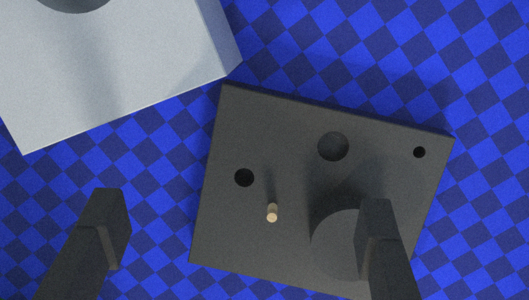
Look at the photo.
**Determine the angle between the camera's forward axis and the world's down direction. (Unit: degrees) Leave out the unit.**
18

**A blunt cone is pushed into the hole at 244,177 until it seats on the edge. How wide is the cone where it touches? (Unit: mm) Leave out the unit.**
9

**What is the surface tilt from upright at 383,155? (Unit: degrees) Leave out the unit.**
90

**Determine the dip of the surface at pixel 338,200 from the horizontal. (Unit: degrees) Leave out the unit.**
90

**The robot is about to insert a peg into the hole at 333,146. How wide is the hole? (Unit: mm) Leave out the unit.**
13

